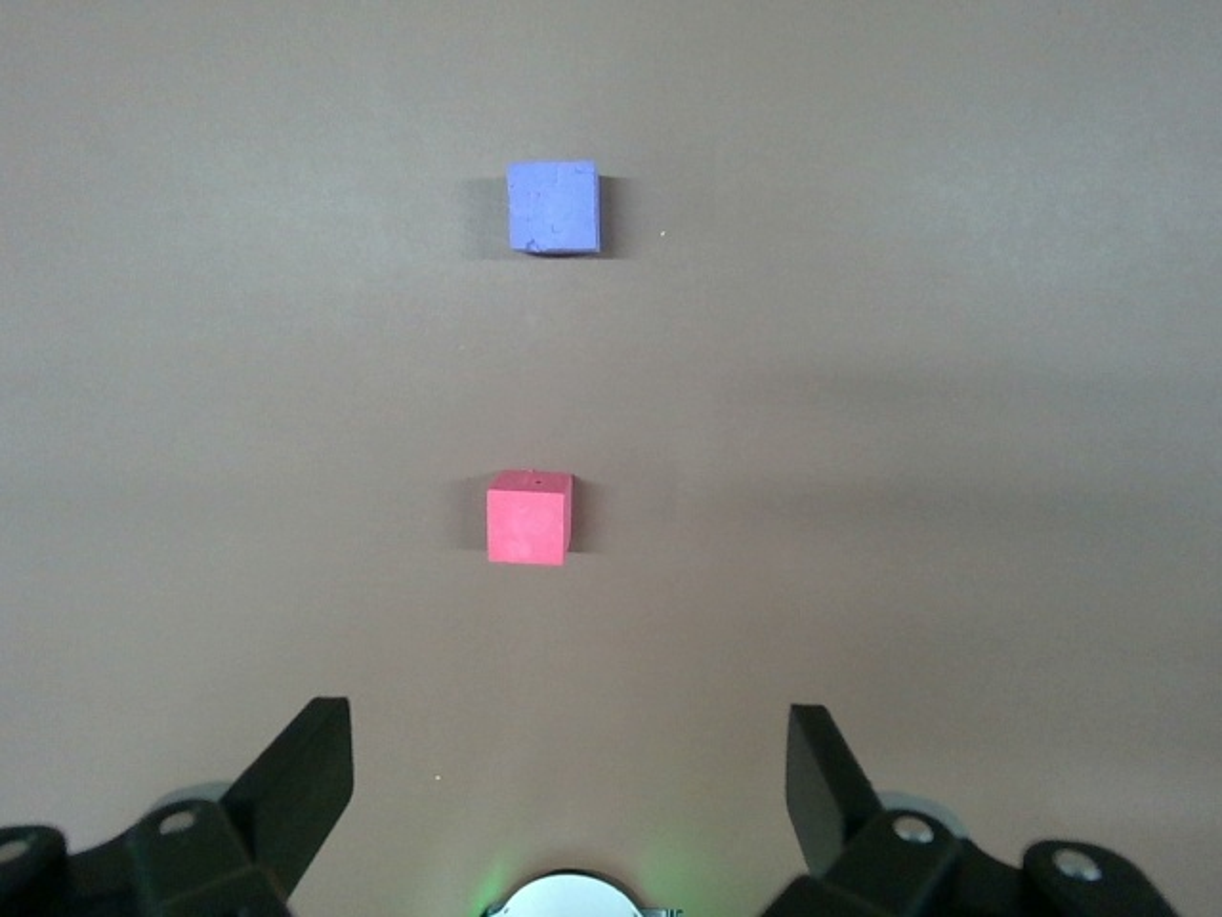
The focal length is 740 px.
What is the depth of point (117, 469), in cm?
63.5
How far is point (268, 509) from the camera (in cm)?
63.9
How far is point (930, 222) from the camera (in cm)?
56.6
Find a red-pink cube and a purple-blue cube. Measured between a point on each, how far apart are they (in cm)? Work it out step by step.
Red-pink cube: at (529, 518), depth ≈ 57.2 cm
Purple-blue cube: at (554, 205), depth ≈ 51.8 cm
Offset in the image plane ≈ 22.5 cm
Depth offset = 57.2 − 51.8 = 5.4 cm
Total distance = √(offset in the image plane² + depth offset²) = √(22.5² + 5.4²) = 23.1 cm
